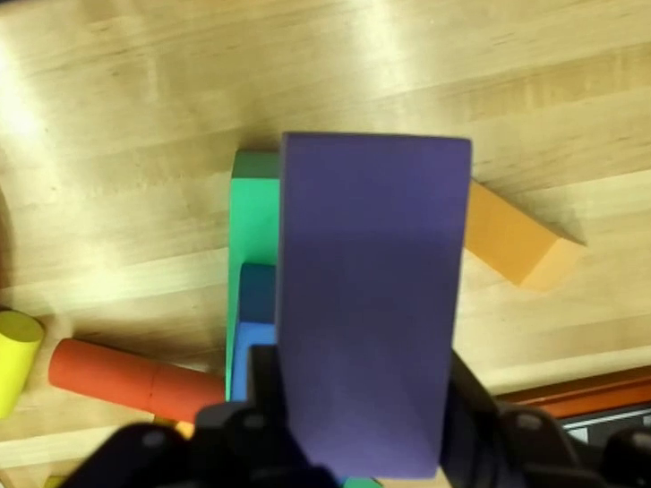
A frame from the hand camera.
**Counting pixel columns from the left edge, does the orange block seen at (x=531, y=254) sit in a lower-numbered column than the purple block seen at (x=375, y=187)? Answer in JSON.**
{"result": "no"}

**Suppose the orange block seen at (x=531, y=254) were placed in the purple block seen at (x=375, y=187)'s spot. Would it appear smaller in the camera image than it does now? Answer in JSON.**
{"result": "no"}

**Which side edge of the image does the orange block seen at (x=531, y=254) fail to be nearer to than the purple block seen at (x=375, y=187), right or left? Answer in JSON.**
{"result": "left"}

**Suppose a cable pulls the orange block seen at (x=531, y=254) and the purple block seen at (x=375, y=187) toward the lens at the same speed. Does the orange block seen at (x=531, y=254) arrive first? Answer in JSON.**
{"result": "no"}

